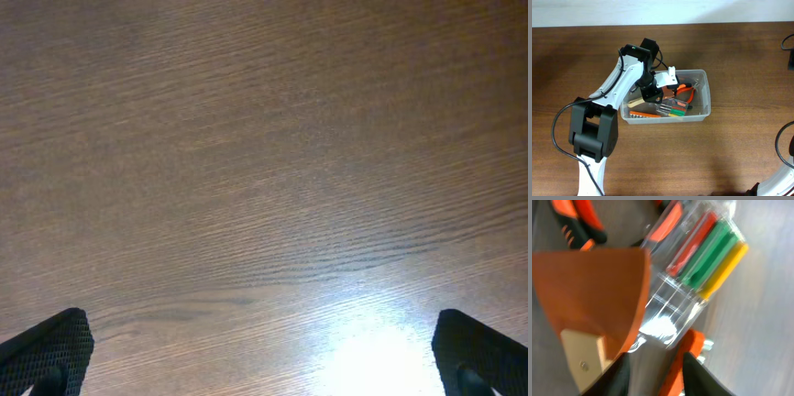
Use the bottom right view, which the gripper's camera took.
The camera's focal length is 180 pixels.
From the pliers seen at <581, 221>, how far is the wooden-handled scraper seen at <591, 293>? Reply in plain English. Answer: From the pliers seen at <581, 221> to the wooden-handled scraper seen at <591, 293> it is 55 mm.
What's the depth of the pliers seen at <581, 221> in this frame? Reply in plain English. Answer: The pliers seen at <581, 221> appear at a camera distance of 122 mm.
The wooden-handled scraper seen at <591, 293> is how far from the camera? Reply in plain English. Answer: The image puts the wooden-handled scraper seen at <591, 293> at a depth of 107 mm.
dist the surface at <559, 383> to the surface at <581, 293>? Reply in plain English. Answer: Measured point to point, the surface at <559, 383> and the surface at <581, 293> are 97 mm apart.
Need depth of the surface at <643, 361> from the camera. Reply in plain English. Answer: The depth of the surface at <643, 361> is 168 mm.
Estimate the real-world distance between the surface at <781, 350> and the surface at <748, 346>. Reply in plain English. Answer: The actual distance between the surface at <781, 350> and the surface at <748, 346> is close to 49 mm.
